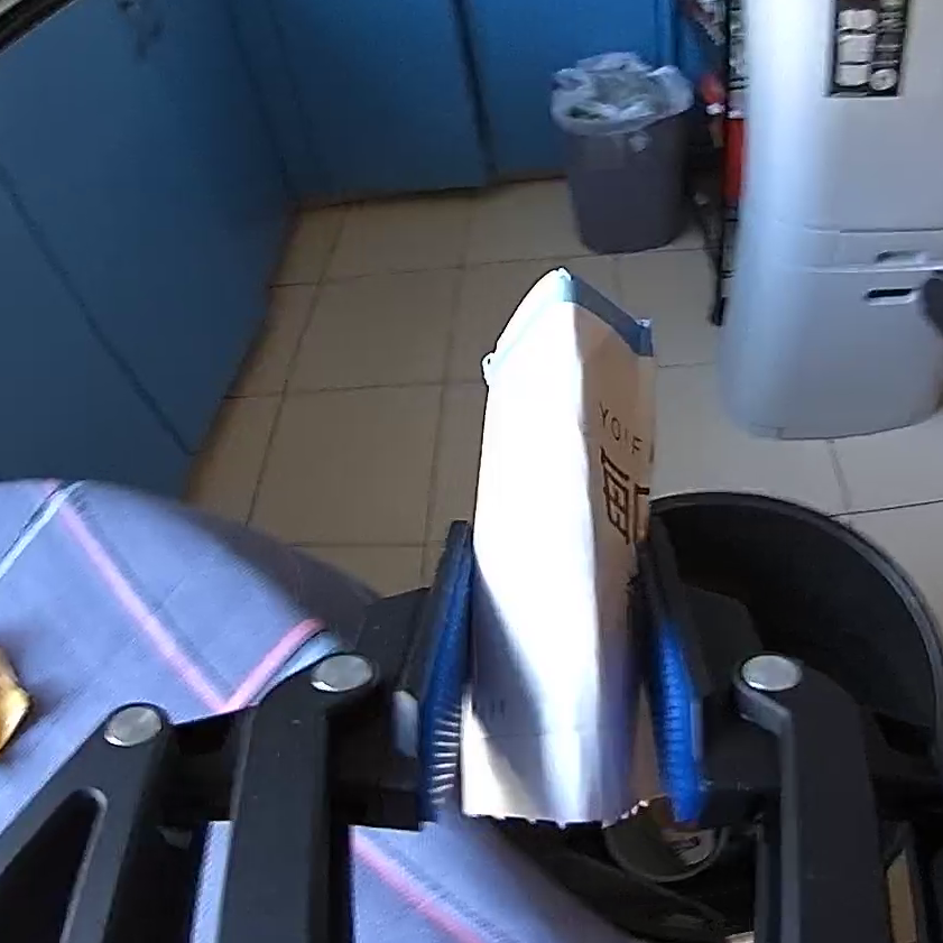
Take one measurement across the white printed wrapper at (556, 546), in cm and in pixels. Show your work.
True size ≈ 2.3 cm
Edges: (474, 546), (634, 546)
Apparent size = 634 - 474 = 160 px
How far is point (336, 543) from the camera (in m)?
0.95
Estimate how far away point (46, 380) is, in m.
0.69
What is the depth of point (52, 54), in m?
0.64
